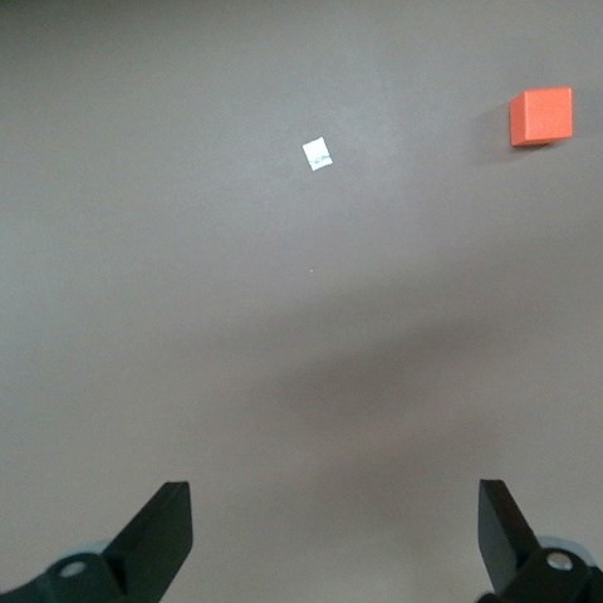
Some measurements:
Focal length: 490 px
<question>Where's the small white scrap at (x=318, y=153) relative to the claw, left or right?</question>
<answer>left</answer>
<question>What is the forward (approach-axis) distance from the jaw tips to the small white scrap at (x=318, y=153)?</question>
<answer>about 0.395 meters</answer>
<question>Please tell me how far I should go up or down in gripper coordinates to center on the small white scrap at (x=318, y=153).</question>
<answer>up: 0.199 meters</answer>
